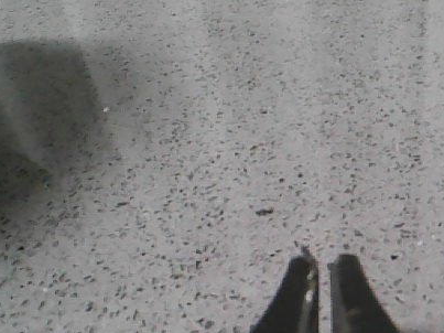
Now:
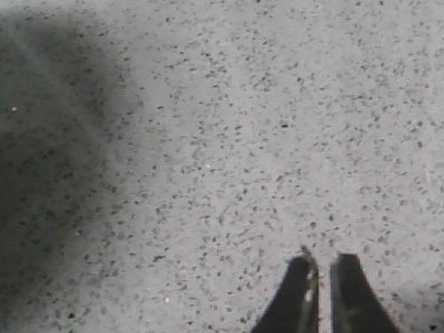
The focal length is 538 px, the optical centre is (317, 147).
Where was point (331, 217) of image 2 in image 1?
[301, 175]
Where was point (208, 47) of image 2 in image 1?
[202, 62]
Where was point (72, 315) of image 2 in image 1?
[24, 248]
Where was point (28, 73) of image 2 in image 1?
[32, 78]
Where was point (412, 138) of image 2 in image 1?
[385, 120]
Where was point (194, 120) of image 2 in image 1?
[179, 109]
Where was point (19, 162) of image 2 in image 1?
[5, 136]
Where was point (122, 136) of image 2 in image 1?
[109, 118]
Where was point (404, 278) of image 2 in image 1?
[370, 219]
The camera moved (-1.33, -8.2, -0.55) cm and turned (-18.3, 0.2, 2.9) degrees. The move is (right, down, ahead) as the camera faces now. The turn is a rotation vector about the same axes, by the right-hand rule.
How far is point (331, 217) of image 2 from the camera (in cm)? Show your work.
Match in image 1: (301, 175)
Lens distortion: small
Without the rotation = (301, 175) rotated by (18.3, -0.2, -2.9) degrees = (296, 1)
Parallax in y = 1 - 217 = -216 px
Pixels from centre = 1 - 147 = -146 px
Depth = (focal length * move down - pixels from centre * move ahead) / parallax = (538 * (-8.2) - (-146) * (-0.55)) / (-216) = (-4411.6 - 80.3) / (-216) = -4491.9 / (-216) = 20.8 cm
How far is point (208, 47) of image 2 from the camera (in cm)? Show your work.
Match in image 1: (202, 62)
Lens distortion: small
Without the rotation = (202, 62) rotated by (18.3, -0.2, -2.9) degrees = (178, -123)
Parallax in y = -123 - 47 = -170 px
Pixels from centre = -123 - 147 = -270 px
Depth = (focal length * move down - pixels from centre * move ahead) / parallax = (538 * (-8.2) - (-270) * (-0.55)) / (-170) = (-4411.6 - 148.5) / (-170) = -4560.1 / (-170) = 26.8 cm
